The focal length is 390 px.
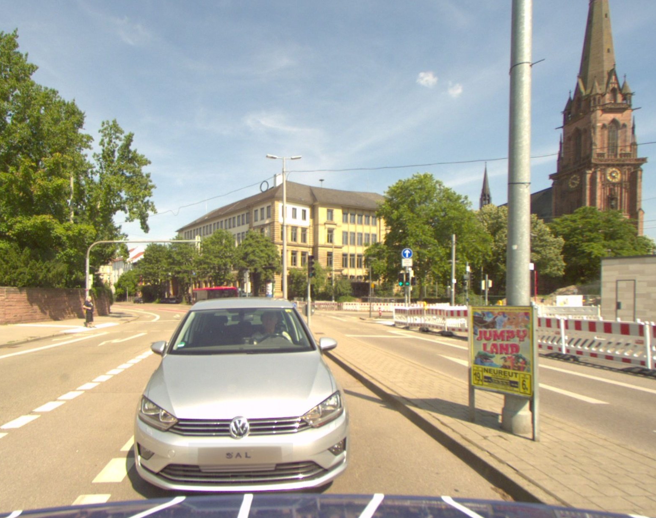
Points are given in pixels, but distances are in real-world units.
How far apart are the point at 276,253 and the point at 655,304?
5087cm

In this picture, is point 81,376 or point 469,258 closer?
point 81,376

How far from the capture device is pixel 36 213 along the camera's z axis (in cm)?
2283

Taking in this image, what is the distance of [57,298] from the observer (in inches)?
935

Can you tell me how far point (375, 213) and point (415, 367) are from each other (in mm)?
75240

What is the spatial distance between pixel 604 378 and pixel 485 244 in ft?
176

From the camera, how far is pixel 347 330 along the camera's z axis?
65.0 feet

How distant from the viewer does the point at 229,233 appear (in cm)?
7143

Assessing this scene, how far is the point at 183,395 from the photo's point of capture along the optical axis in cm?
285

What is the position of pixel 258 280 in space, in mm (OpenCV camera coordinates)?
(-11969, 3529, 62782)

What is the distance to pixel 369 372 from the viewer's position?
7.90 metres

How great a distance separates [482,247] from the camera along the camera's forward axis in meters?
59.6

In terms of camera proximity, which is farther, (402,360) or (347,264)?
(347,264)

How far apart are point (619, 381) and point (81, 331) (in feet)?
70.3

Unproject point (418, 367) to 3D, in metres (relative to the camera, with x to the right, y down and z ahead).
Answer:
(1.96, 2.51, 9.20)

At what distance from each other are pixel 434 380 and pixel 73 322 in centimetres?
2535

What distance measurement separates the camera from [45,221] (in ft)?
67.3

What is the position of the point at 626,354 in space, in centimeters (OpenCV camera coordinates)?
(920, 316, 1427)

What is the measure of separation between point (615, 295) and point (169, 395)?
51.9 ft

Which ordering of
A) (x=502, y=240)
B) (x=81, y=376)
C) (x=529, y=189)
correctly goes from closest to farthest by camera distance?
(x=529, y=189)
(x=81, y=376)
(x=502, y=240)

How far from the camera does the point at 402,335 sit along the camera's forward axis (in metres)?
18.0

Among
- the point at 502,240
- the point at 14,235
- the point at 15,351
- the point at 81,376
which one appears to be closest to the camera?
the point at 81,376

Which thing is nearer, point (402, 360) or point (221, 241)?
point (402, 360)
